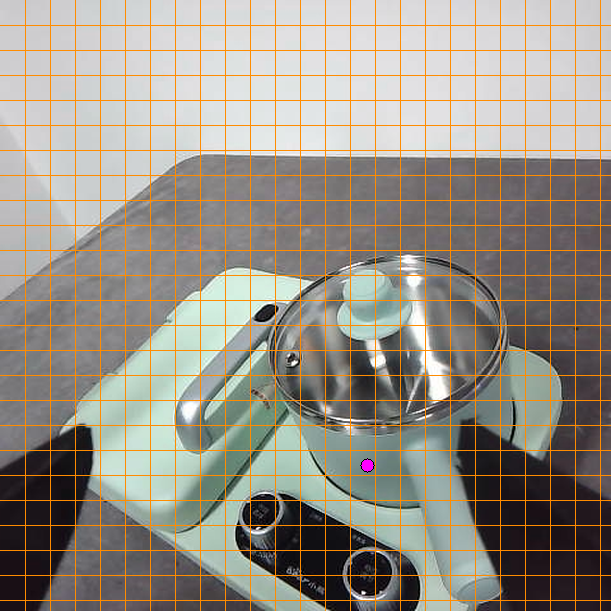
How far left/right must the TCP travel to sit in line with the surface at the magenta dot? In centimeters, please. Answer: 5.7 cm to the right
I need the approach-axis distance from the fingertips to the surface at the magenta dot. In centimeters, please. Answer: approx. 19.4 cm
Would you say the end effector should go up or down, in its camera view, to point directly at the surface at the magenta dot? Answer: down
